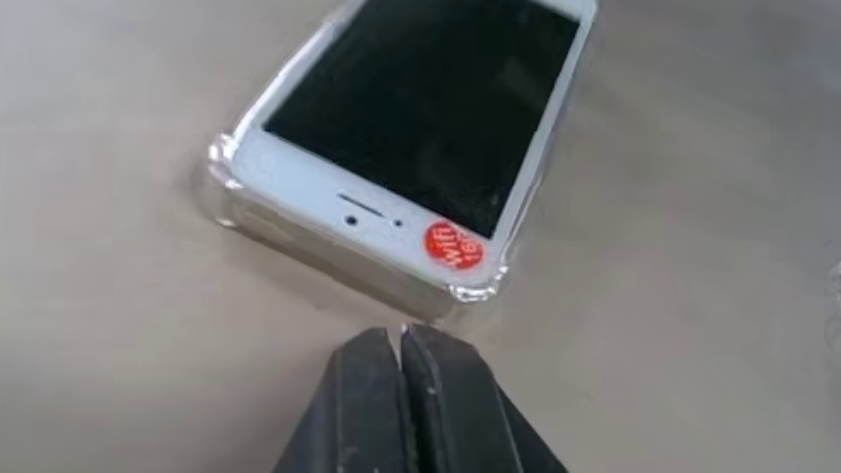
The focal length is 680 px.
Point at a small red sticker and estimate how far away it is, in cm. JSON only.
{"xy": [451, 246], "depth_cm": 11.5}
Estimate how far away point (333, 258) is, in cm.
11.4
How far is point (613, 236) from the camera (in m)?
0.142
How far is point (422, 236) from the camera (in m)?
0.115
